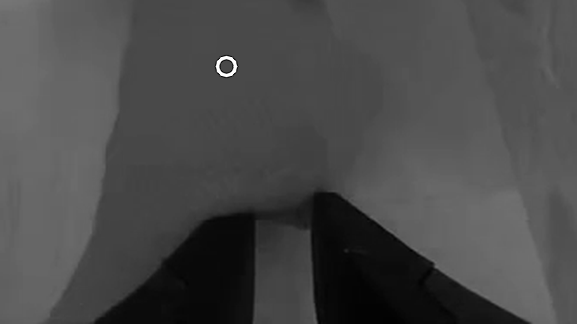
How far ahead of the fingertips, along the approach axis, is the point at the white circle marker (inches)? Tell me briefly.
Roughly 0.4 inches.
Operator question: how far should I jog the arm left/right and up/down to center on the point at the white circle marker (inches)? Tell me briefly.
I'd say 0.4 inches left and 1.1 inches up.
